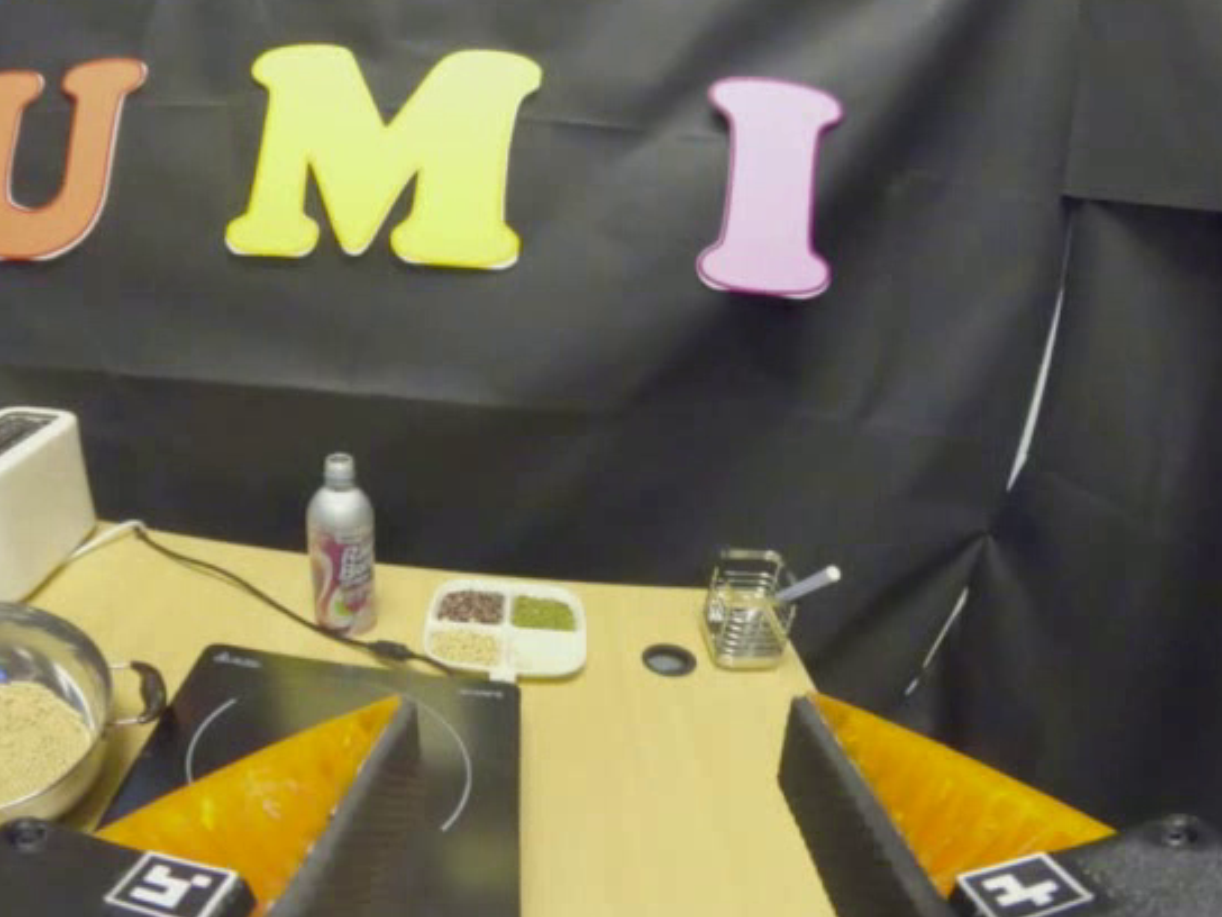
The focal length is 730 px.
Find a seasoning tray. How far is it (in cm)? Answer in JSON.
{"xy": [542, 650], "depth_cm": 66.0}
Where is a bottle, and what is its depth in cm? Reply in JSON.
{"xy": [342, 515], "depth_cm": 62.5}
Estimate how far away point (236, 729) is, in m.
0.457
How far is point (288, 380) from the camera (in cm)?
83.2
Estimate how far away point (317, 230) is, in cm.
79.0
